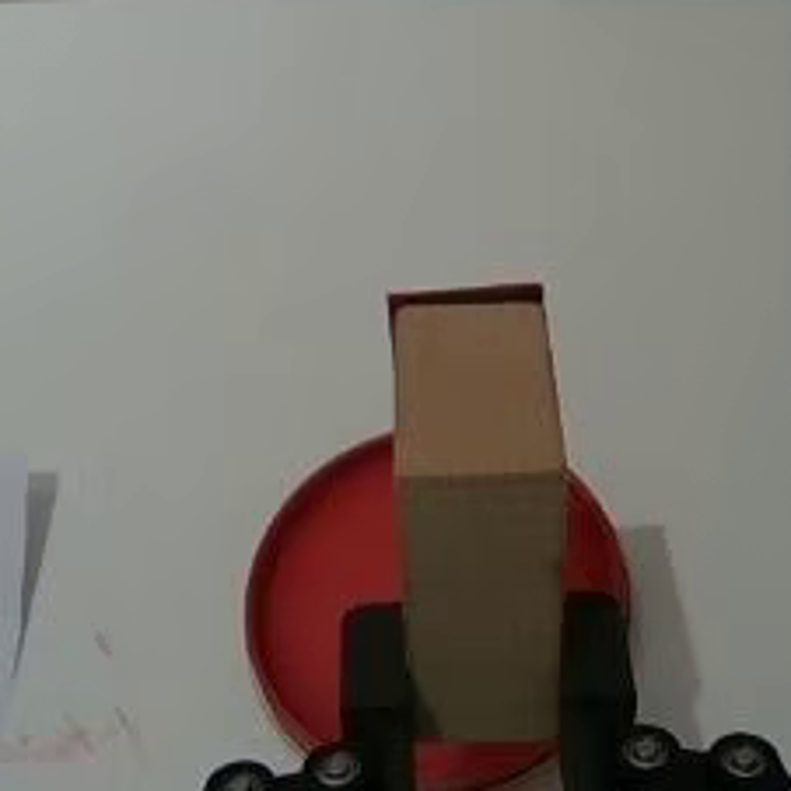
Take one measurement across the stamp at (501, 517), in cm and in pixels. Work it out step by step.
True span ≈ 1.9 cm
Endpoints: (400, 524), (567, 514)
Span in the image = √((567 − 400)² + (524 − 514)²) = 167 px
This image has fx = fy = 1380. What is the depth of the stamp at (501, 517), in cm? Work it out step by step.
Distance from the camera = focal length × true span ÷ span in the image = 1380 × 1.9 ÷ 167 = 15.7 cm
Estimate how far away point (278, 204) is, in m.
0.314
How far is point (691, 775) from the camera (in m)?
0.148
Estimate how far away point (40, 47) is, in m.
0.352
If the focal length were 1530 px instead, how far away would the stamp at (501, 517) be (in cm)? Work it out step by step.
Distance from the camera = focal length × true span ÷ span in the image = 1530 × 1.9 ÷ 167 = 17.4 cm
